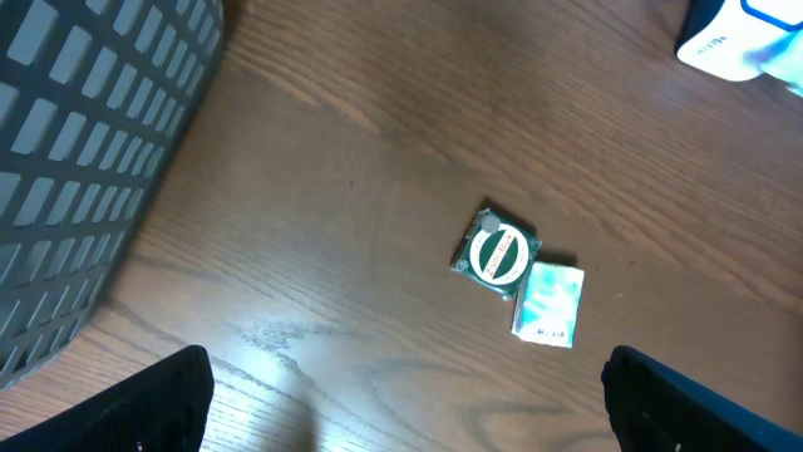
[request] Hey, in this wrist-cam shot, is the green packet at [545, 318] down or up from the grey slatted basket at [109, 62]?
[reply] down
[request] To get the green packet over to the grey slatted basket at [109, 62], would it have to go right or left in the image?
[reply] left
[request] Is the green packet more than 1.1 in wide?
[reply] yes
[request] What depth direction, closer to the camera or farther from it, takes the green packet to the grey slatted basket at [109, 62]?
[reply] closer
